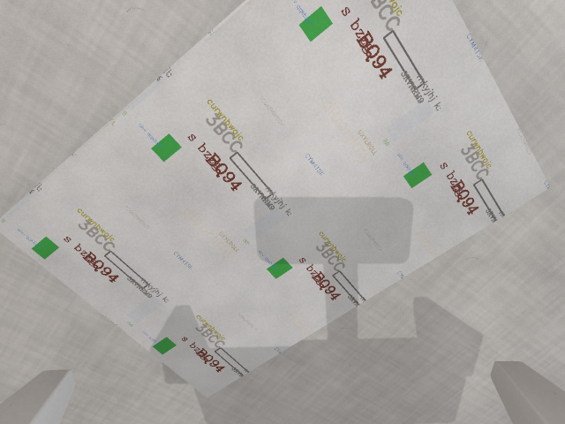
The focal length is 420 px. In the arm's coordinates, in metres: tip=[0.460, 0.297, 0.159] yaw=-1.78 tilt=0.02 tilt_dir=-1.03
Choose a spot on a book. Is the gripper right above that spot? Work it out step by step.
Book: at (280, 179)
Spot straight below the gripper: (276, 217)
Gap right in the image ≈ 0.001 m
Gap up in the image ≈ 0.018 m
Image right, in the arm's axes = (cos(yaw), sin(yaw)) = (cos(-1.78), sin(-1.78)) = (-0.208, -0.978)
Image up, in the arm's axes = (-sin(yaw), cos(yaw)) = (0.978, -0.208)
Move = gap right * image right + gap up * image up = 0.001 * (-0.208, -0.978) + 0.018 * (0.978, -0.208) = (0.017, -0.005) m
Goal = tip + move = (0.460, 0.297) + (0.017, -0.005) = (0.477, 0.292) m
Distance to move = sqrt(0.017^2 + (-0.005)^2) = 0.018 m
Lined up (within 0.02 m)? 0.018 < 0.02, so yes
